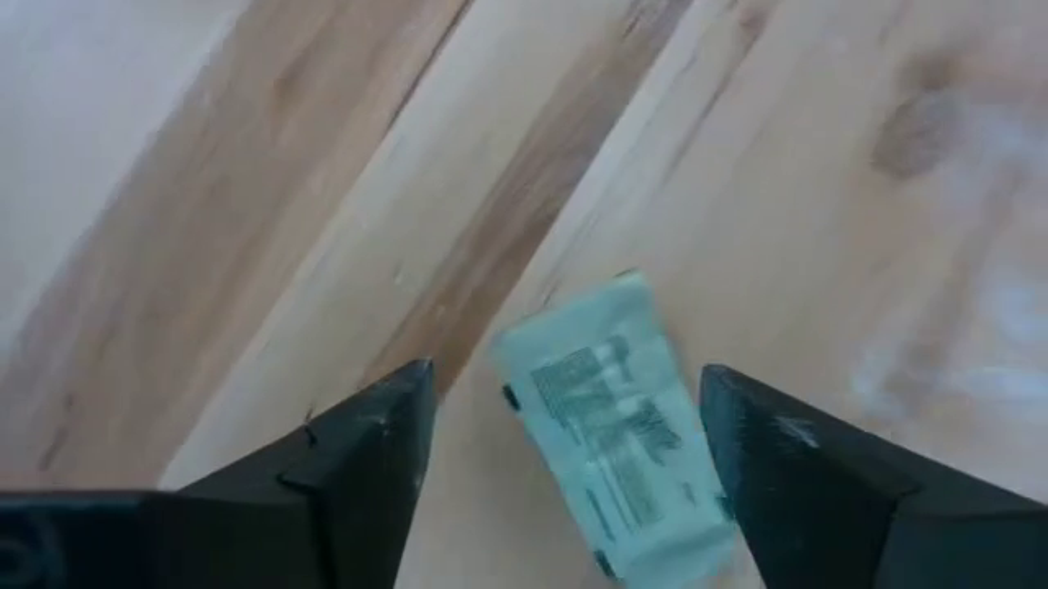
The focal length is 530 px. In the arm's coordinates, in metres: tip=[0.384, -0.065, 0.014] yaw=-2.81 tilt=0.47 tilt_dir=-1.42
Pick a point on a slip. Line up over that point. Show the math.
Slip: at (619, 429)
Where the gripper would land: (569, 390)
Offset right in the image ~ 0.012 m
Offset up in the image ~ -0.009 m
Image right, in the arm's axes = (cos(yaw), sin(yaw)) = (cos(-2.81), sin(-2.81)) = (-0.946, -0.326)
Image up, in the arm's axes = (-sin(yaw), cos(yaw)) = (0.326, -0.946)
Move = offset right * image right + offset up * image up = 0.012 * (-0.946, -0.326) + (-0.009) * (0.326, -0.946) = (-0.014, 0.005) m
Target = tip + move = (0.384, -0.065) + (-0.014, 0.005) = (0.370, -0.060) m
Distance to move = sqrt((-0.014)**2 + 0.005**2) = 0.015 m
Lined up to begin with (within 0.02 m)? 0.015 < 0.02, so yes
